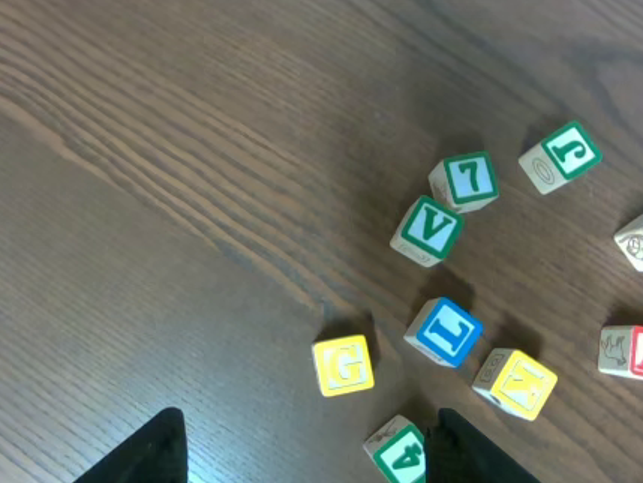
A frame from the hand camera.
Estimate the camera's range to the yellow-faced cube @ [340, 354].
10.9 inches.
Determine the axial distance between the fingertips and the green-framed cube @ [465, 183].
8.5 inches.
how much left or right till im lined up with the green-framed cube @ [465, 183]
Right by 3.8 inches.
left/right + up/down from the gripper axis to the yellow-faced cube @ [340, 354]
Right by 0.8 inches and down by 3.7 inches.
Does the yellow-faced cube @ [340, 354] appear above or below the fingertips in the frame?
Above.
